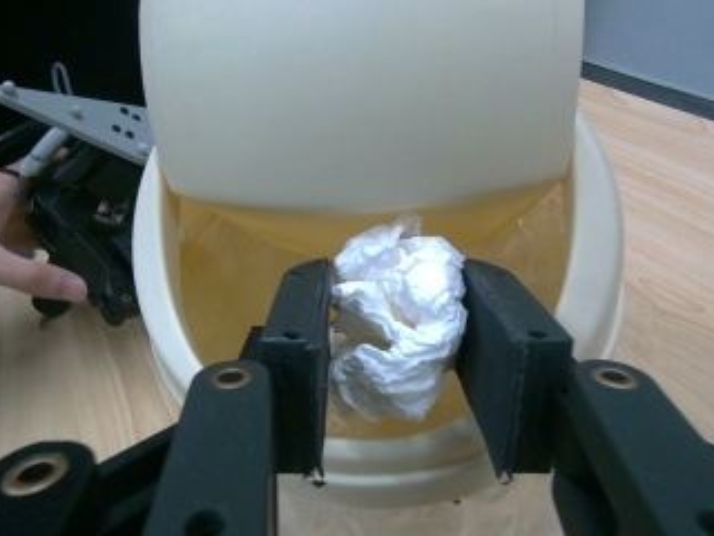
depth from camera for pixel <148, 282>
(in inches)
~4.6 inches
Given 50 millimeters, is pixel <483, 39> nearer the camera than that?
No
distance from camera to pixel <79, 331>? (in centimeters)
~33.5 centimeters
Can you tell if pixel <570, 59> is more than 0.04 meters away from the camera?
Yes
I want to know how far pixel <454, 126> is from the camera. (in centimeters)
~9.2 centimeters
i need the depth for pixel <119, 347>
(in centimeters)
~31.7 centimeters
